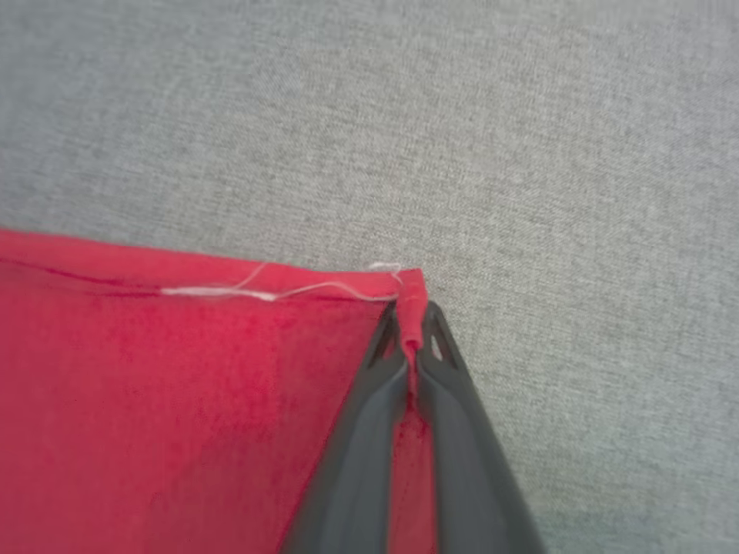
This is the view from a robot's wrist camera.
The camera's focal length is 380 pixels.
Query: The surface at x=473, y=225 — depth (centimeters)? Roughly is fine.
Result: 12 centimeters
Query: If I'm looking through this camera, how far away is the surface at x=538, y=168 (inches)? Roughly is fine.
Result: 5 inches
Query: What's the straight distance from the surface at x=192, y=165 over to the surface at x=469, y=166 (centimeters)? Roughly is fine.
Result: 9 centimeters
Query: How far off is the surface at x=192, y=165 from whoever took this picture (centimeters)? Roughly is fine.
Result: 12 centimeters
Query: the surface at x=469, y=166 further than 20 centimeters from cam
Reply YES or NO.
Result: NO
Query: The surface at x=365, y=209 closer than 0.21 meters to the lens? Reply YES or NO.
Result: YES
